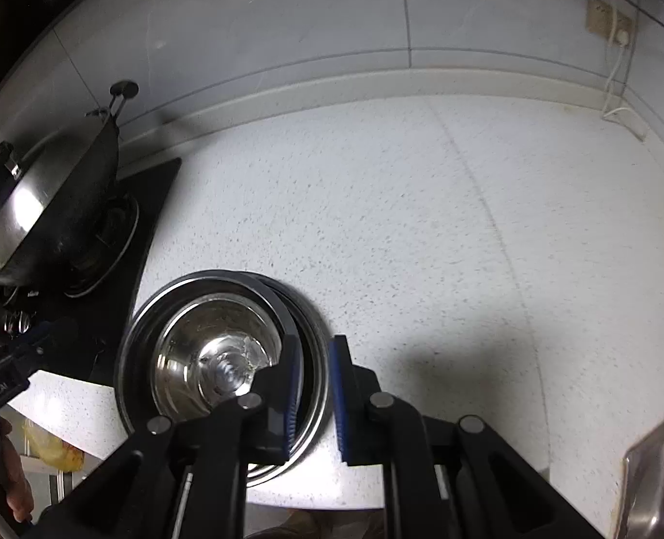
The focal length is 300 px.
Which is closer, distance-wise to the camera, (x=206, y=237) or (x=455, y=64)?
(x=206, y=237)

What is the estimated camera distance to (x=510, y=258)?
267mm

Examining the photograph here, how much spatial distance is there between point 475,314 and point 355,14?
1.468 ft

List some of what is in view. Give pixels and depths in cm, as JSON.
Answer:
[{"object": "small bowl", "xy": [207, 350], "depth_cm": 22.8}, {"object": "tiled wall", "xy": [270, 12], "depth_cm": 31.6}]

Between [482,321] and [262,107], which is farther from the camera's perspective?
[262,107]

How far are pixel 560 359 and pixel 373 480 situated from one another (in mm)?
197

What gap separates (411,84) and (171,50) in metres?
0.414

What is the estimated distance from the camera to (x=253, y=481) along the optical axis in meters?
0.181

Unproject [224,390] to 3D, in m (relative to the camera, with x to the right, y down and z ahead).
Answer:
(-0.088, 0.102, 0.222)

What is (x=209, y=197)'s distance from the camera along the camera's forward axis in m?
0.386

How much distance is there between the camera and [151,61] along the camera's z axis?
34.4cm

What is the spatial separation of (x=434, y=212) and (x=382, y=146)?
133 millimetres

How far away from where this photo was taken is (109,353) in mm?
276

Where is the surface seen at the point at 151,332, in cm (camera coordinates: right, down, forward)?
(-15.5, 5.6, 21.9)

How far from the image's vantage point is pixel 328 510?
18.6cm

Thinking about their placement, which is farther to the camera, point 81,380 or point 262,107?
point 262,107

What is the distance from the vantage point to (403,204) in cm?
32.3

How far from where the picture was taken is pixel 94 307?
1.038ft
